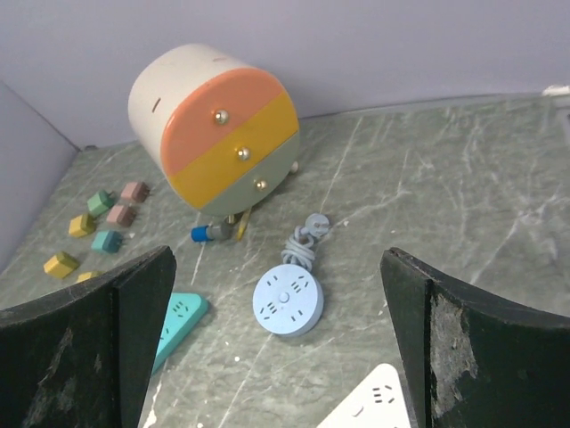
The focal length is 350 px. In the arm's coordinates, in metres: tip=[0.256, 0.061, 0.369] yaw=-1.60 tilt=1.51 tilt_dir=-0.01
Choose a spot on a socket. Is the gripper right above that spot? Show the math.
Socket: pixel (187, 309)
Spot straight below the gripper: (372, 384)
Gap right in the picture ≈ -0.269 m
Gap up in the picture ≈ 0.117 m
Picture right, in the arm's axes = (cos(yaw), sin(yaw)) = (cos(-1.60), sin(-1.60)) = (-0.029, -1.000)
Picture up, in the arm's axes = (-sin(yaw), cos(yaw)) = (1.000, -0.029)
Move = gap right × picture right + gap up × picture up = -0.269 × (-0.029, -1.000) + 0.117 × (1.000, -0.029) = (0.125, 0.266) m
New position = tip + move = (0.256, 0.061) + (0.125, 0.266) = (0.381, 0.327) m
Length of the move = √(0.125² + 0.266²) = 0.294 m
Lined up (within 0.02 m)? 0.294 ≥ 0.02, so no
